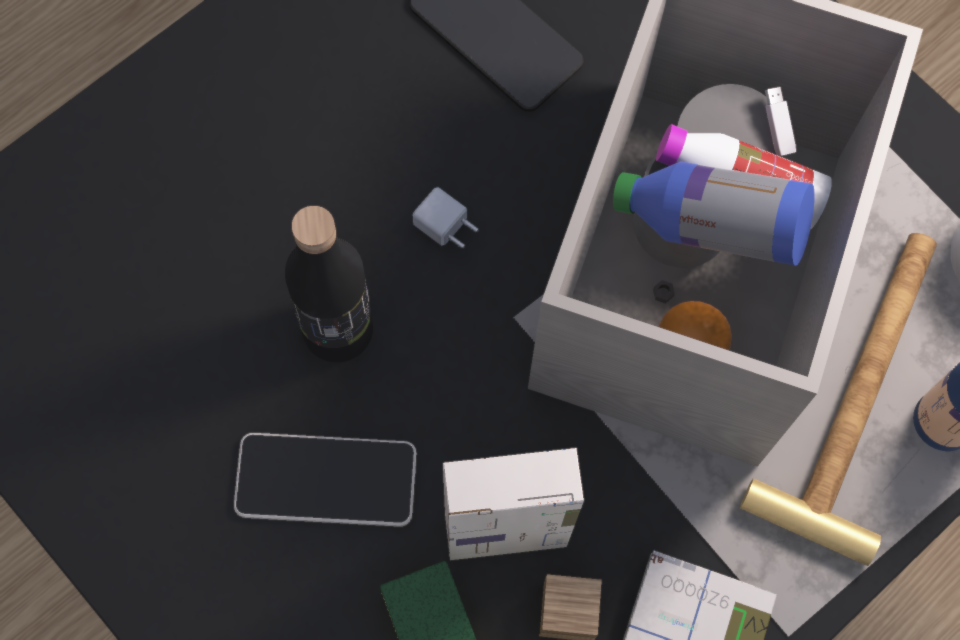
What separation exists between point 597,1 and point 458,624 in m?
0.58

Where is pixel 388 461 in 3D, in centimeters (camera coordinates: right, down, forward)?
(-7.5, 11.6, 124.4)

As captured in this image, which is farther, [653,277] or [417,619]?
[653,277]

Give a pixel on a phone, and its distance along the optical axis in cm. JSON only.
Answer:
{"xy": [325, 479], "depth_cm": 123.8}

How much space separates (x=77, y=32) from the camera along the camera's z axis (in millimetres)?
2333

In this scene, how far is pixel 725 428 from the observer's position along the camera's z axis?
118.7 centimetres

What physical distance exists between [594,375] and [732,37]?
0.29 meters

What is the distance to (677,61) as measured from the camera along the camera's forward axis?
4.205 feet

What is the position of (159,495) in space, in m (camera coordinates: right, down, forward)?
(-0.261, 0.143, 1.241)

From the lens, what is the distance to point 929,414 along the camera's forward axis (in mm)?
1226

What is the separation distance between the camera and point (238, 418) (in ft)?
4.14

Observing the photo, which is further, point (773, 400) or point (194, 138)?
point (194, 138)

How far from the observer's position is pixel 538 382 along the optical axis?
1245mm

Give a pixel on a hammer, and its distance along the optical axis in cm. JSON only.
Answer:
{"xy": [849, 424], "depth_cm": 123.9}

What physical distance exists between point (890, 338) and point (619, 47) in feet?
1.17

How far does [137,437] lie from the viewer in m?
1.26

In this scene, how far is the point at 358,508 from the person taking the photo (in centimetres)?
123.1

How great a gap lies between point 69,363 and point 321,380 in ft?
0.70

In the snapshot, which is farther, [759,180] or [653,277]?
[653,277]
